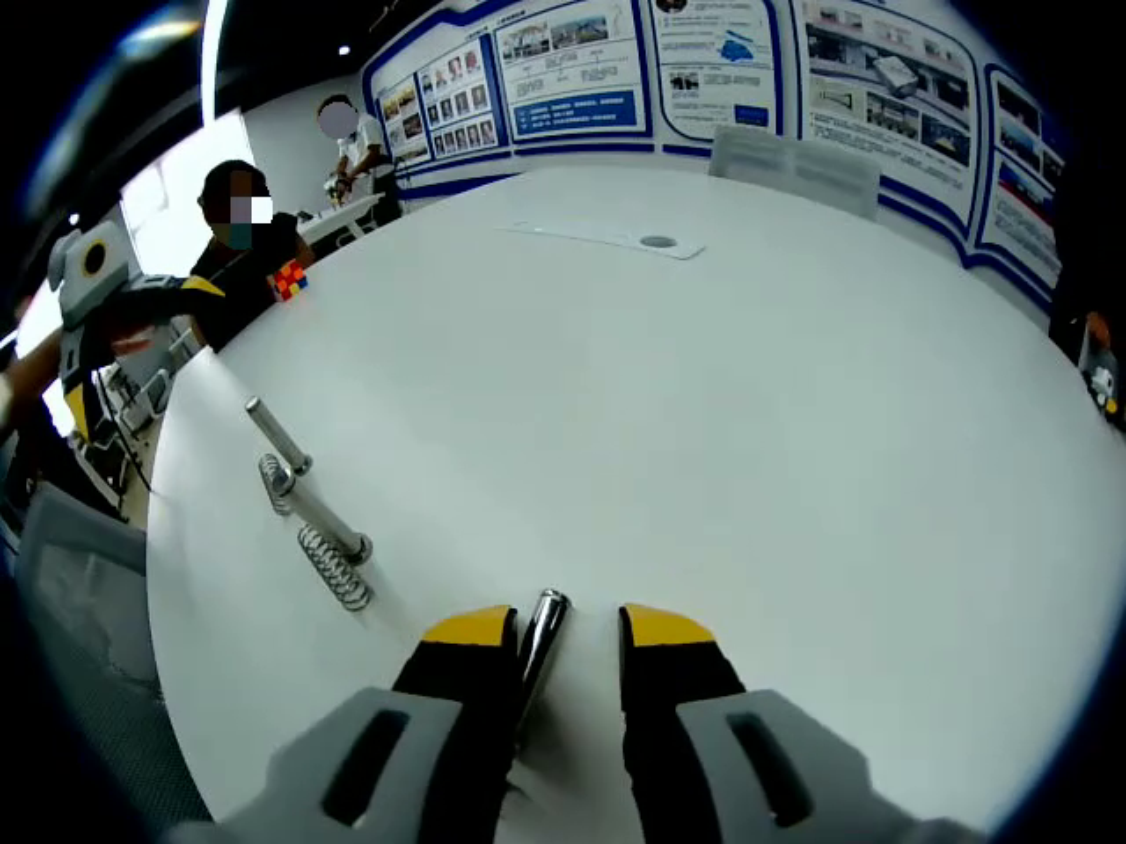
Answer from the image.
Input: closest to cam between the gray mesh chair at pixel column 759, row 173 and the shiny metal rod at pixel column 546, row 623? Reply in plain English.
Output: The shiny metal rod is nearer the lens.
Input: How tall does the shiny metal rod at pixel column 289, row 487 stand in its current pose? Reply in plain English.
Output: It stands 5.7cm high.
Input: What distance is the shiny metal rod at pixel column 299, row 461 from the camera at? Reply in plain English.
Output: Depth: 18.5cm.
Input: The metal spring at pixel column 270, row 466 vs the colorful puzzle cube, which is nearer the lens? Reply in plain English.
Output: The metal spring is closer to the camera.
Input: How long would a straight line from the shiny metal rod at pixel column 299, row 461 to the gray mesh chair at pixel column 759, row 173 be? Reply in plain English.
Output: About 99.6cm apart.
